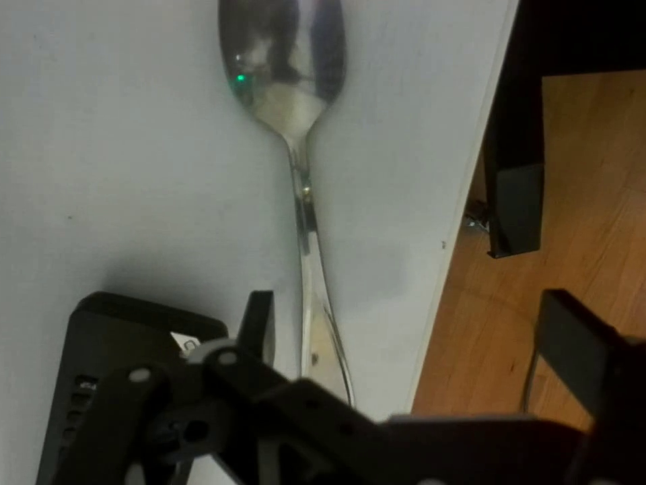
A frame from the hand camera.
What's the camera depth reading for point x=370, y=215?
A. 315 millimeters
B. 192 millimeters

B

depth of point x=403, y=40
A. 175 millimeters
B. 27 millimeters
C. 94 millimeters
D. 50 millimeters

A

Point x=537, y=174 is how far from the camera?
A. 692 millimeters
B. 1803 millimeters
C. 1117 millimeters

A

